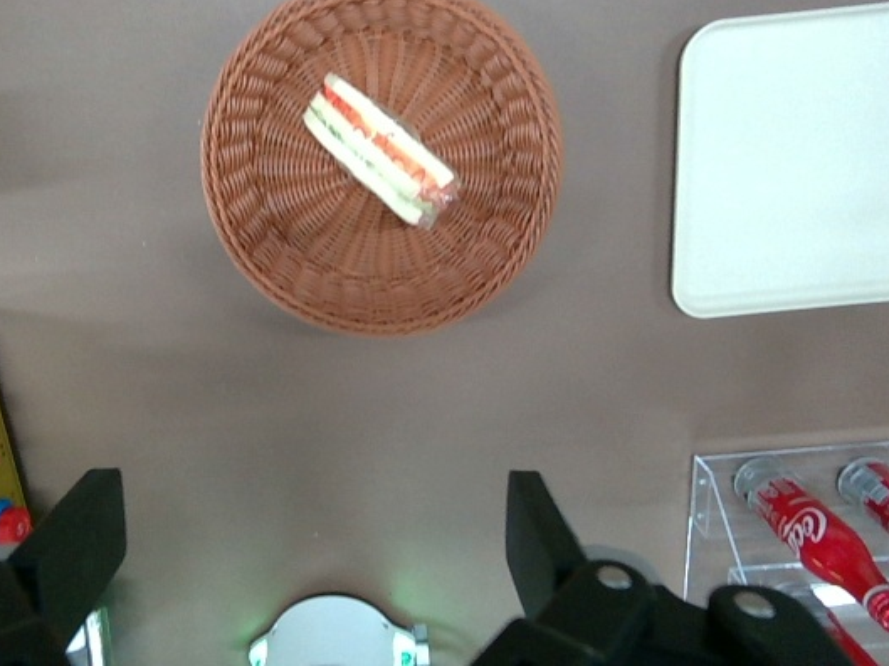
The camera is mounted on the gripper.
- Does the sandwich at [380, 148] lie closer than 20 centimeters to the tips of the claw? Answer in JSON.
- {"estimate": false}
